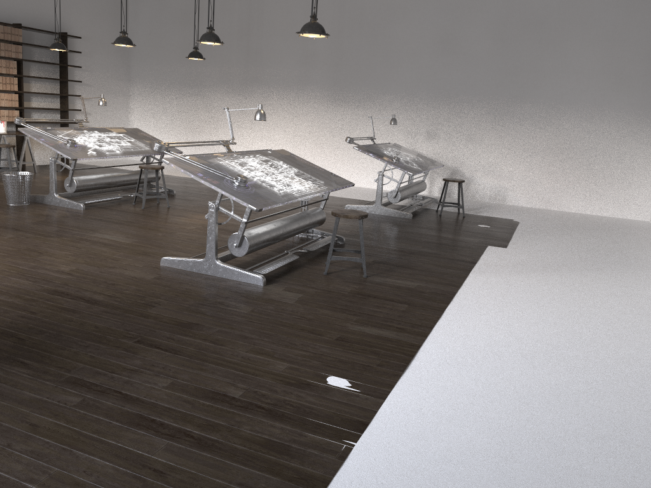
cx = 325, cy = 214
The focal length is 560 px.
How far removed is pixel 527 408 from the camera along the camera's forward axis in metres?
2.74

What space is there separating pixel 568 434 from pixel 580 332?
1.43 m

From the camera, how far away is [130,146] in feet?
25.1

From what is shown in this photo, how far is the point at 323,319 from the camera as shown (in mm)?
3721

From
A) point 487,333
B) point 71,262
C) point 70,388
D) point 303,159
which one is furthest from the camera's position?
point 303,159

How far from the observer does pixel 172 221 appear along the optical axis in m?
6.43

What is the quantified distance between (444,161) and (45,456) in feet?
28.4

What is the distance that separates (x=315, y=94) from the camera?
10.8 metres

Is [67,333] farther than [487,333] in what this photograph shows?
No

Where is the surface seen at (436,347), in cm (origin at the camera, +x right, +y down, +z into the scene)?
(67, 80, 340)

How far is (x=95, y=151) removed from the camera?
22.8 ft

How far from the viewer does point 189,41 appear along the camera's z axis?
11.7m

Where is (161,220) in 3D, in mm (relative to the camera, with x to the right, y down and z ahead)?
(-1867, 71, 6422)

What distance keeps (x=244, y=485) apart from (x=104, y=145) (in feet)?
20.1

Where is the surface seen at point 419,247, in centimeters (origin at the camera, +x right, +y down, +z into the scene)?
(100, 35, 599)

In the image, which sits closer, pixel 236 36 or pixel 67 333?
pixel 67 333

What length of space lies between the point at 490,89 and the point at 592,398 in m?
7.43

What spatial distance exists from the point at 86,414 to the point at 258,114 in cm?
333

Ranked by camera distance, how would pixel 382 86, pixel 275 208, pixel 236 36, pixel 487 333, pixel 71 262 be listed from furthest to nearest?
1. pixel 236 36
2. pixel 382 86
3. pixel 275 208
4. pixel 71 262
5. pixel 487 333

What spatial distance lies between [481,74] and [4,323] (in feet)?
27.1

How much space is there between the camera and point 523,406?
9.03 ft

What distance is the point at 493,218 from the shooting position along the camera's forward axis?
8.15 m

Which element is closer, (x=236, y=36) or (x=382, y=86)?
(x=382, y=86)
